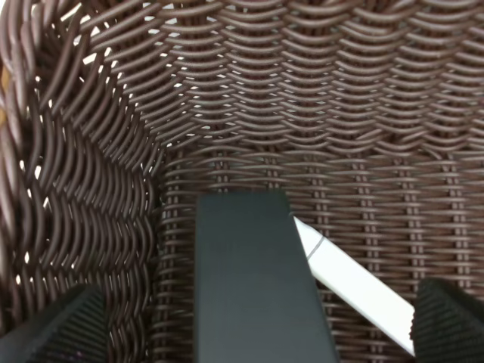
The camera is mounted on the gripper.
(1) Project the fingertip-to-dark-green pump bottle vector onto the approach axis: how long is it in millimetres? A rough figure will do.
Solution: 8
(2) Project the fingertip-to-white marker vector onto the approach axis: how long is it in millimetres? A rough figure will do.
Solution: 55
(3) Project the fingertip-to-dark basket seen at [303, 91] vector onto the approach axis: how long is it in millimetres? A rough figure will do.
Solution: 85
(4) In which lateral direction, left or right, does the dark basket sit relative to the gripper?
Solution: right
